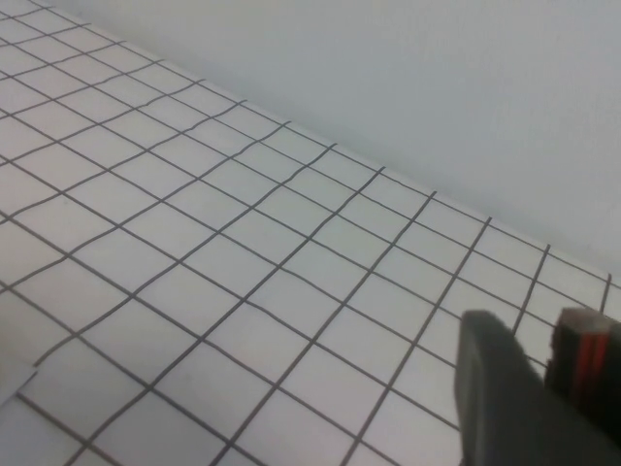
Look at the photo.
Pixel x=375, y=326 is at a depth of 0.374 m.
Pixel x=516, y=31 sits 0.419 m from the camera.
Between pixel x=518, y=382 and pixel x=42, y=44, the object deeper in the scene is pixel x=42, y=44.
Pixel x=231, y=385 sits 0.313 m from the camera.
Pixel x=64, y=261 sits 0.364 m from the camera.
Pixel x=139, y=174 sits 0.452 m from the camera.
